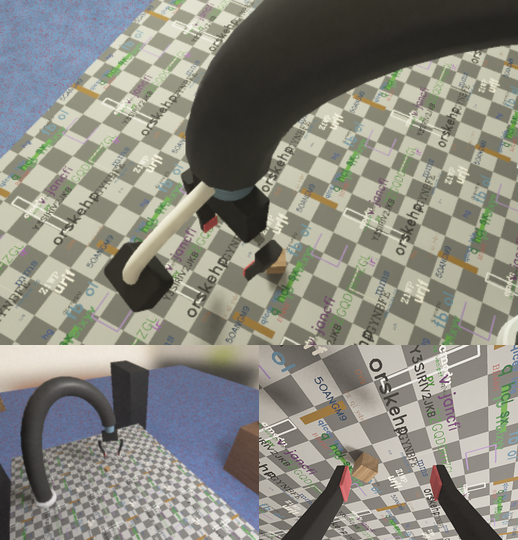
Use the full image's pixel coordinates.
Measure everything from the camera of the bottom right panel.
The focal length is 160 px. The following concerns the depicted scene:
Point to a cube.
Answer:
[365, 467]

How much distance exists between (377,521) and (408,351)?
0.907 ft

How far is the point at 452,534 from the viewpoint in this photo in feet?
1.087

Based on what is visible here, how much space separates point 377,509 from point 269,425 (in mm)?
197

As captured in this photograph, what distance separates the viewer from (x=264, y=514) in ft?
0.907

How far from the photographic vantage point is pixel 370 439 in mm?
181

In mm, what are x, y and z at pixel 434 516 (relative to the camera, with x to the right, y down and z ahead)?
(84, 134, 286)

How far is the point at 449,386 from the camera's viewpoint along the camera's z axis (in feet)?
0.480

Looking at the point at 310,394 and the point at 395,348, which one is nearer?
the point at 395,348

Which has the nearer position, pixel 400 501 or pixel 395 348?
pixel 395 348

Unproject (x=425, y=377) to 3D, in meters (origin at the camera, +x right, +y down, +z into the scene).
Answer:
(0.033, -0.057, 0.141)

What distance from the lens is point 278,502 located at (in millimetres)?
256

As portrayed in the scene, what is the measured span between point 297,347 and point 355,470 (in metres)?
0.125

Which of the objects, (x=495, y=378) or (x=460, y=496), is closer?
(x=460, y=496)

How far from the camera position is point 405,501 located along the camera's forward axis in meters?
0.256

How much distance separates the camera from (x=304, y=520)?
8.5cm

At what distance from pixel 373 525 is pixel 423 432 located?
8.63 inches

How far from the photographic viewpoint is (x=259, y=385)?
0.476ft
